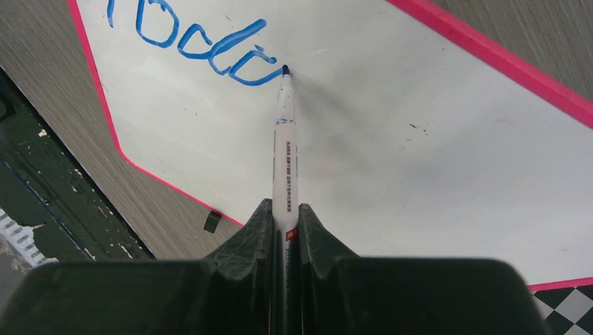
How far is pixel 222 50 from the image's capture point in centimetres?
15.6

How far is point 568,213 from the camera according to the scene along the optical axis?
0.149 m

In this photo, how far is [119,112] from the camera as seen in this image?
0.814 feet

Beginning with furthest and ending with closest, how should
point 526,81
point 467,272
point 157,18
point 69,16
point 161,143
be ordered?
1. point 69,16
2. point 161,143
3. point 157,18
4. point 526,81
5. point 467,272

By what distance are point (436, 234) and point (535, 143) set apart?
0.094 metres

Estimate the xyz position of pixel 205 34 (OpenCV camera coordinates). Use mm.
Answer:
(-44, -69, 153)

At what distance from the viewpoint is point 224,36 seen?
0.490 feet

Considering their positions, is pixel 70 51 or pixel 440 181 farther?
pixel 70 51

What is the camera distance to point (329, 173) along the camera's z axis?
20.3 cm

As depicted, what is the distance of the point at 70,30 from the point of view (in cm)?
31.2

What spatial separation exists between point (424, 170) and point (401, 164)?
13 millimetres

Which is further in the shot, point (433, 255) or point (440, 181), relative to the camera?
point (433, 255)

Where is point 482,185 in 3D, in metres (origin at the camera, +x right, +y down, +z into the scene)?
(0.100, 0.007, 0.158)

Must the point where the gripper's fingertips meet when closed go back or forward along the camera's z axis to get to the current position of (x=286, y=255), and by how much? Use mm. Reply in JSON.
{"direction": "back", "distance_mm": 43}

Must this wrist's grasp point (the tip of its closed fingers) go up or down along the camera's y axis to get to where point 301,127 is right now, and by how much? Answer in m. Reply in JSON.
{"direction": "up", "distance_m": 0.044}

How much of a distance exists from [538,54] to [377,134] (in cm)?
29.3

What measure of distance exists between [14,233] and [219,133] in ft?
1.074

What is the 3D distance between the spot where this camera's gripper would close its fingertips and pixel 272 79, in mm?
67

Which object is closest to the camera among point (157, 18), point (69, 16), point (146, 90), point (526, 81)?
point (526, 81)

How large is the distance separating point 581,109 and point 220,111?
17.7 centimetres

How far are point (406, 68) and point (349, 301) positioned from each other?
115 millimetres

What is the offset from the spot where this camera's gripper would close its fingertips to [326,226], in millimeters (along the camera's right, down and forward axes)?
(32, 30, 111)

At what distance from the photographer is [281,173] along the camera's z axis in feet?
0.402

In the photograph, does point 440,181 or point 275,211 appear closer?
point 275,211

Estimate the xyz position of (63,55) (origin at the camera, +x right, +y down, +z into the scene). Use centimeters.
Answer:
(-24.3, -12.3, 31.7)

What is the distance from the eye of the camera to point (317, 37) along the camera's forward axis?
13.0 cm

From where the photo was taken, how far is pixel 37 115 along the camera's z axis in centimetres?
33.2
